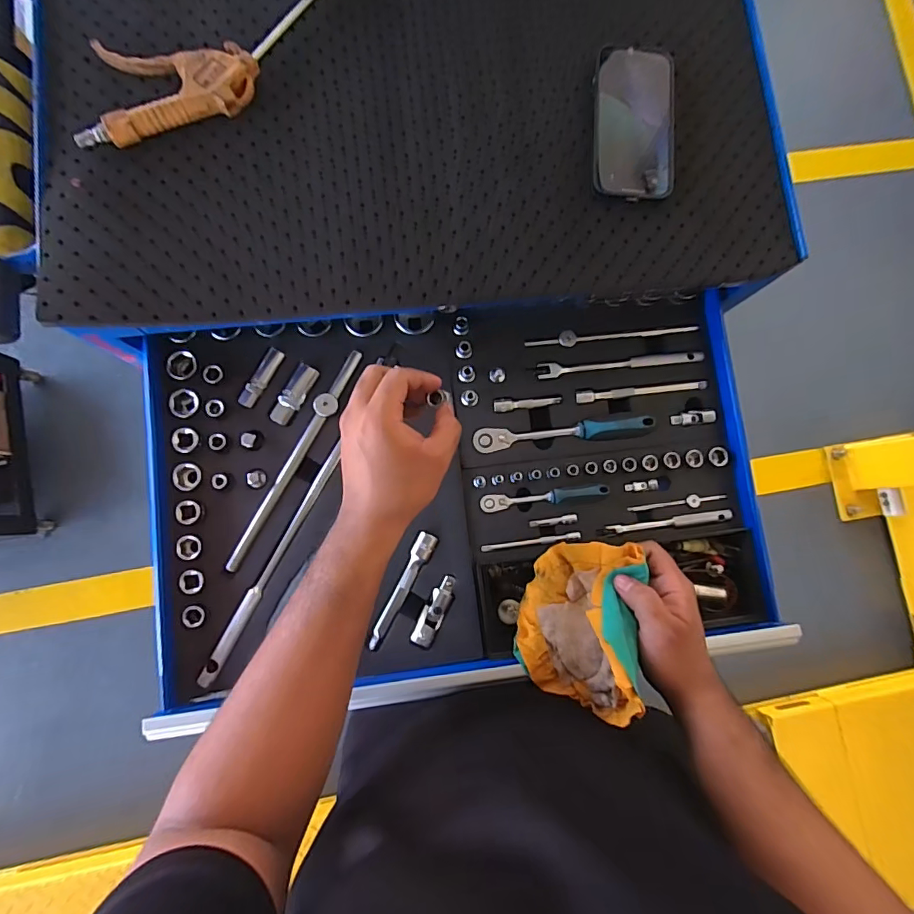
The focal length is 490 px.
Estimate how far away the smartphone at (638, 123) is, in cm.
45.6
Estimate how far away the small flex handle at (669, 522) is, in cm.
50.2
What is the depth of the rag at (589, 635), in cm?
43.3
